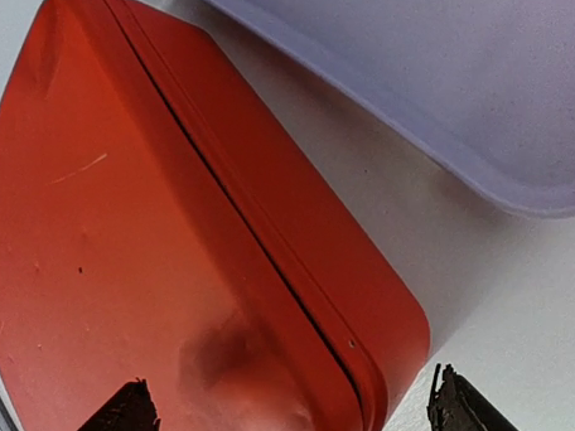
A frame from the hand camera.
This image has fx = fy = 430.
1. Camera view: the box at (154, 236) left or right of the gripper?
left
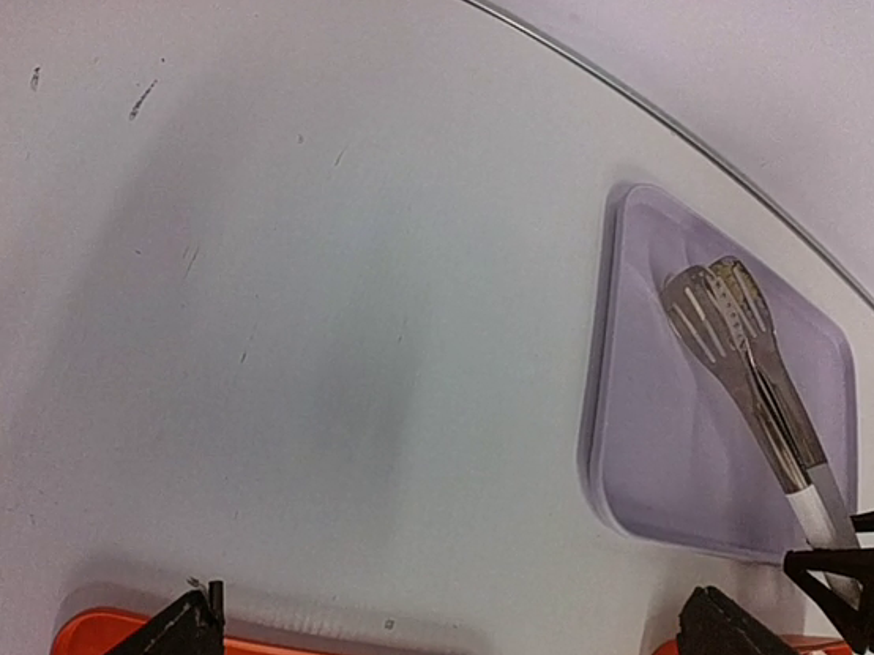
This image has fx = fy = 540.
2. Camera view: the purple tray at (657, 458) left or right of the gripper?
right
